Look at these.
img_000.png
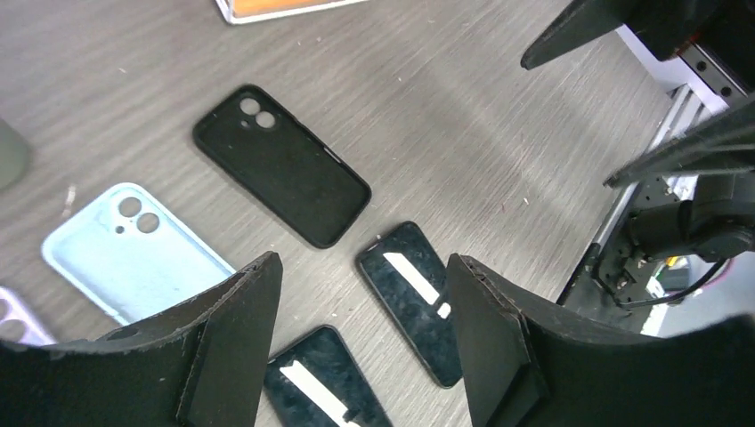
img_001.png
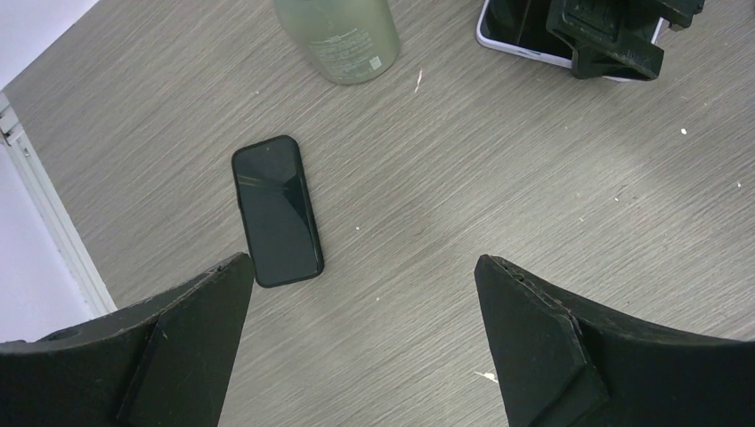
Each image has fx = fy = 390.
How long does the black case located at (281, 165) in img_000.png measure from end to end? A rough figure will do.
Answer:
15 cm
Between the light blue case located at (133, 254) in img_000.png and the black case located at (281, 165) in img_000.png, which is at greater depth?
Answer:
the black case
